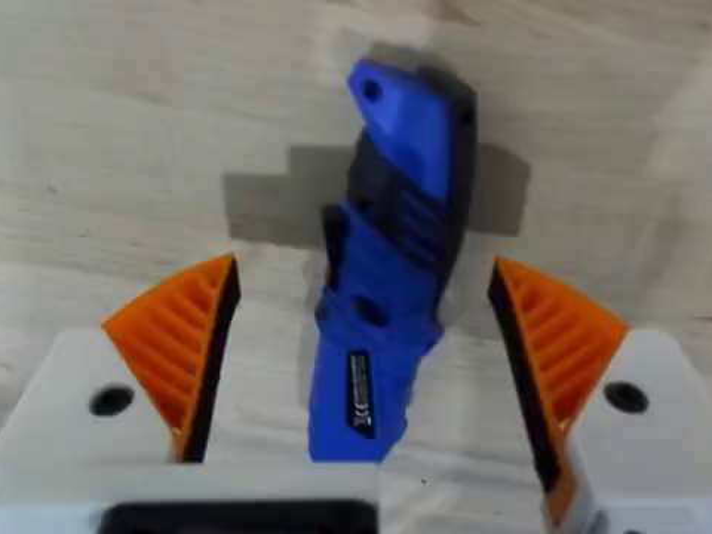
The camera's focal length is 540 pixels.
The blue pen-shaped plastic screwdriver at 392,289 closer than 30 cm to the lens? yep
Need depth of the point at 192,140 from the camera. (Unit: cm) 22.5
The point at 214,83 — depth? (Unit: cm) 21.2
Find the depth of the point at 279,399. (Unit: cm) 30.4
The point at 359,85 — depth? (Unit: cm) 17.5
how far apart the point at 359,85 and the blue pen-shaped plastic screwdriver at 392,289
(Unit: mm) 77
